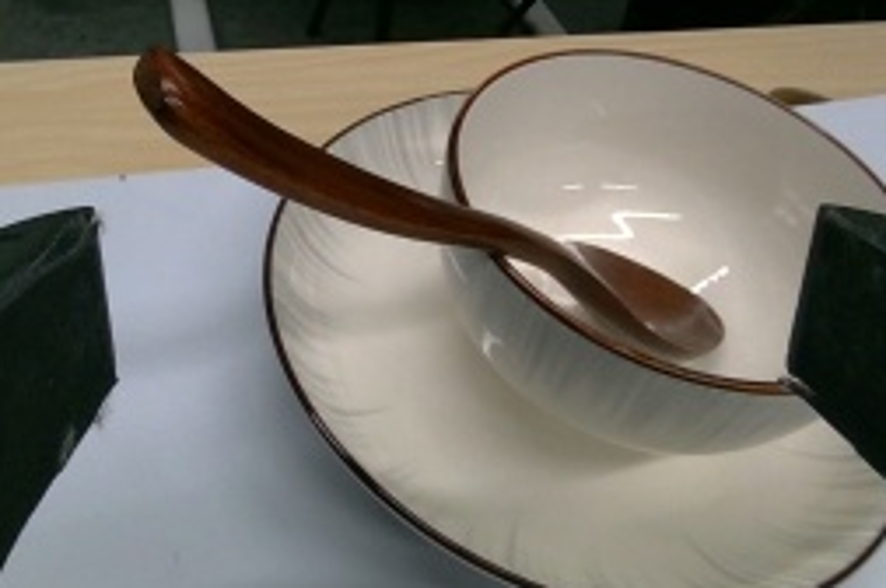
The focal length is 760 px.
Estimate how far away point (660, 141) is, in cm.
22.1
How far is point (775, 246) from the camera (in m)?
0.207
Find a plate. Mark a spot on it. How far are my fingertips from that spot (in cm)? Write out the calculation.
Where the fingertips would meet: at (471, 281), depth ≈ 11.2 cm
Plate: at (397, 397), depth ≈ 20.5 cm
Ahead = object depth - fingertip depth = 20.5 - 11.2 = 9.3 cm
Right of the fingertips ≈ -1.1 cm
Down from the fingertips ≈ 3.7 cm
Straight-line distance = √(ahead² + right² + down²) = √(9.3² + (-1.1)² + 3.7²) = 10.1 cm
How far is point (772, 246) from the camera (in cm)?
20.8
